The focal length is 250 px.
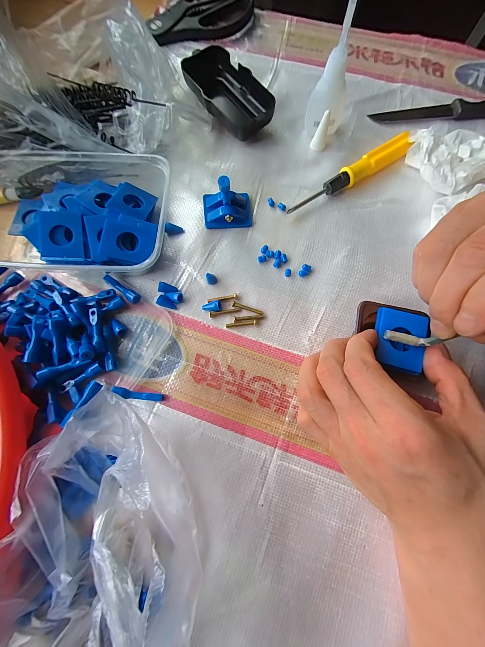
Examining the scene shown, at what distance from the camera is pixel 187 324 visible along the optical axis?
8.71 inches

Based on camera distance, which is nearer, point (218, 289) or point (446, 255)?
point (446, 255)

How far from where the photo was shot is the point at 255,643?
166mm

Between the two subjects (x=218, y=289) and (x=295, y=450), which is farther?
(x=218, y=289)

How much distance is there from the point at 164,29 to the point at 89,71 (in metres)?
0.108

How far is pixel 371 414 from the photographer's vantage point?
0.481 feet

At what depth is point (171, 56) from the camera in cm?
30.8

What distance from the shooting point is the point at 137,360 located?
0.706 ft

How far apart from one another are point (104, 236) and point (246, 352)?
15.2cm

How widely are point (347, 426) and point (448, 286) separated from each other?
97 mm

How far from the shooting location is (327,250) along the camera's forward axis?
0.235 meters

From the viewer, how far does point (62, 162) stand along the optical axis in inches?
9.02

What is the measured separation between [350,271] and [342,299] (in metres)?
0.028

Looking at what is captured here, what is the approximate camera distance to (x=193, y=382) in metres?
0.209

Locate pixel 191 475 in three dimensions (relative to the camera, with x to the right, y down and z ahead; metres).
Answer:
(-0.038, 0.113, 0.189)

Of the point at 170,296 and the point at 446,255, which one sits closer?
the point at 446,255

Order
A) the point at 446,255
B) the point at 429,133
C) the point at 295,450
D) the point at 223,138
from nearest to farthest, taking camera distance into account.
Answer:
the point at 446,255
the point at 295,450
the point at 429,133
the point at 223,138

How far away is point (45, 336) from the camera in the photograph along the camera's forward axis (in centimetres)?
19.9

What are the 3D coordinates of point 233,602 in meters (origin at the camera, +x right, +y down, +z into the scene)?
(-0.006, 0.188, 0.172)

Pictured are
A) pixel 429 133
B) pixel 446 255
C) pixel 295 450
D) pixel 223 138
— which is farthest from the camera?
pixel 223 138

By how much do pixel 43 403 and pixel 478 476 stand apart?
28.5 centimetres

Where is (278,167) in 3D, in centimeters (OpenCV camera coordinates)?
(3.7, -15.8, 25.9)

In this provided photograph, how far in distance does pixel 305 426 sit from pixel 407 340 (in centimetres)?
9.3
